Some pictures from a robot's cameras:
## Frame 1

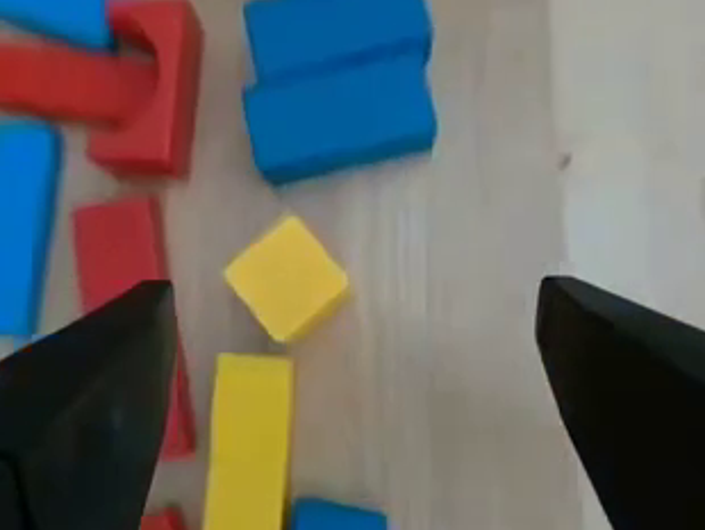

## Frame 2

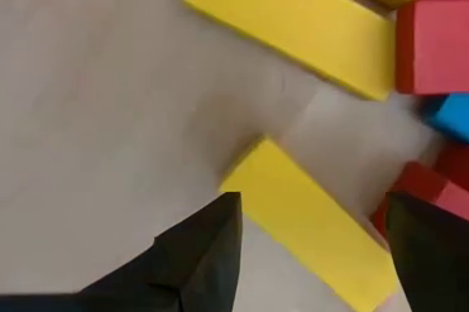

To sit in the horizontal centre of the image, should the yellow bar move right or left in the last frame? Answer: left
